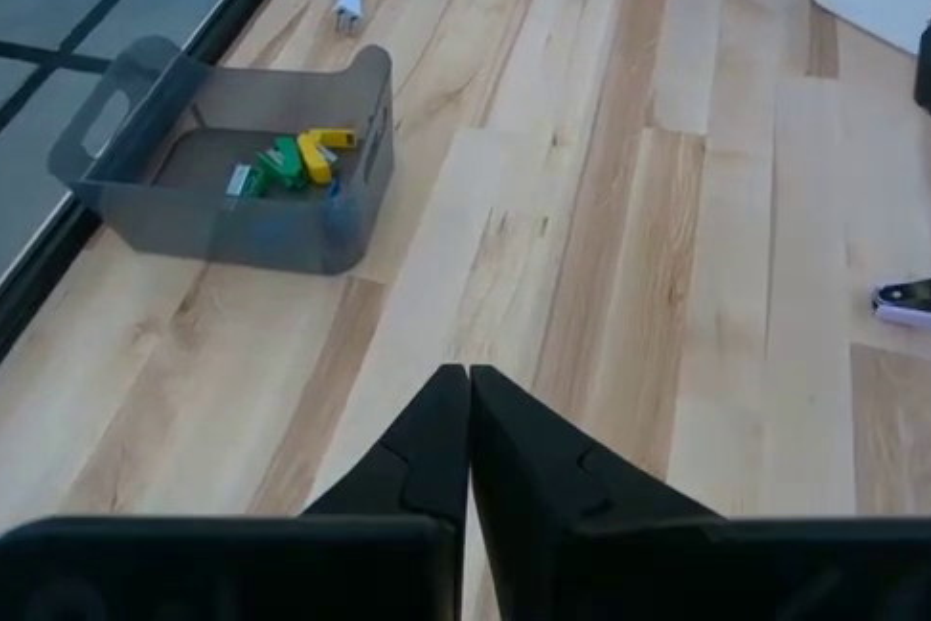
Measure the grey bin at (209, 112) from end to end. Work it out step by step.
Actual span ≈ 21.2 cm
Opposite edges: (55, 147), (392, 162)
Span in the image = √((392 - 55)² + (162 - 147)²) = 337 px
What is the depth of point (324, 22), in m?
0.560
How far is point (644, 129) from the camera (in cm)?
44.9
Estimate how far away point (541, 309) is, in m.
0.377
